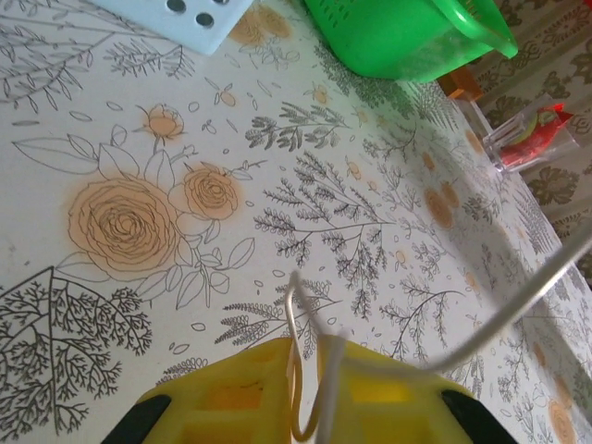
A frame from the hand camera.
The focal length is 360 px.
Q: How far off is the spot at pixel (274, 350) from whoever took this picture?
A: Around 82 mm.
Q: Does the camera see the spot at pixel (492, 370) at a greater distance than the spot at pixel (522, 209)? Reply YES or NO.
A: NO.
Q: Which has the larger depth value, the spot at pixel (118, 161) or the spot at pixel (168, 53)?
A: The spot at pixel (168, 53).
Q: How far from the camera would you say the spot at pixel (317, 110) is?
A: Around 256 mm.
